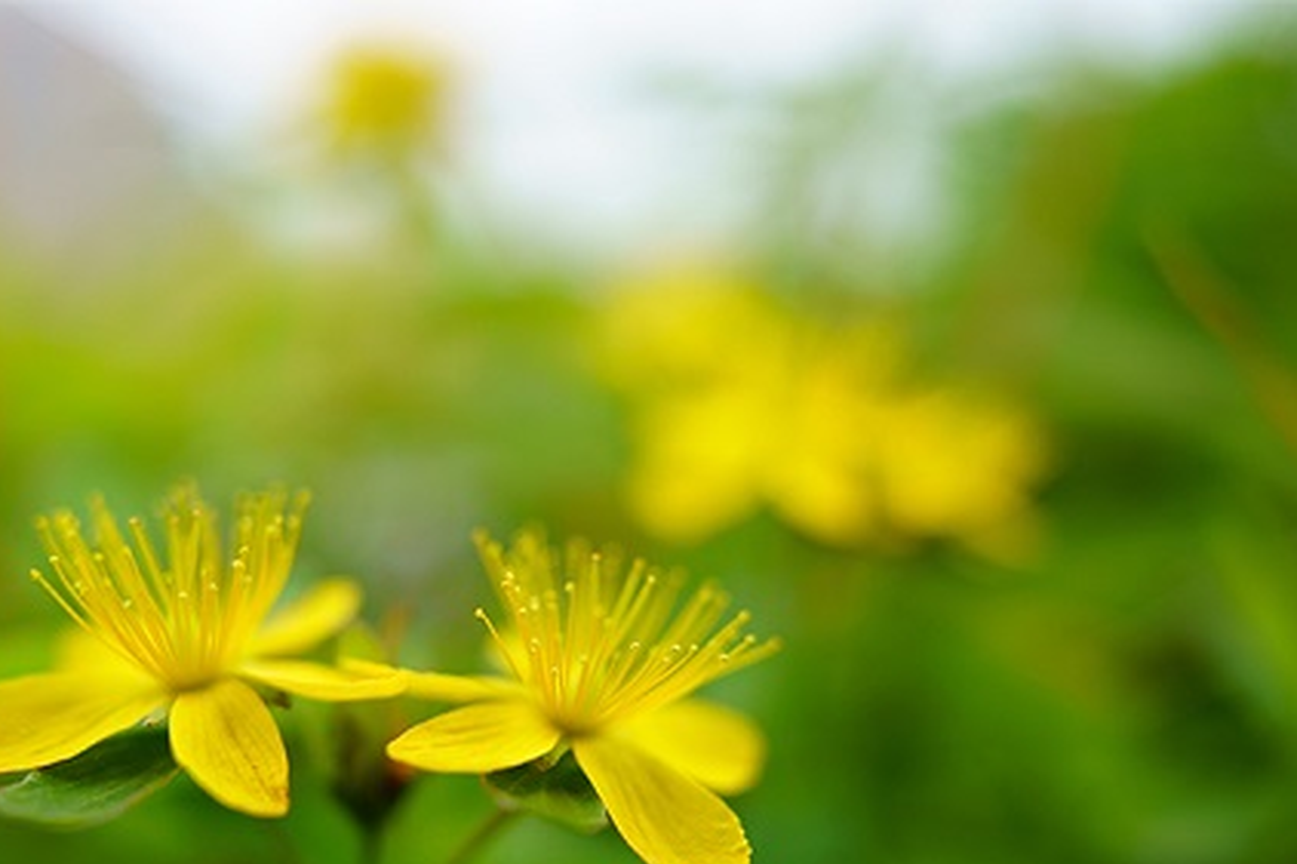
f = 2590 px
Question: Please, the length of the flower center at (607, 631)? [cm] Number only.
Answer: 2.1

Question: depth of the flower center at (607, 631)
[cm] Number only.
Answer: 18.7

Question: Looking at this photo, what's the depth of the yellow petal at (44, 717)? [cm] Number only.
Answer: 17.8

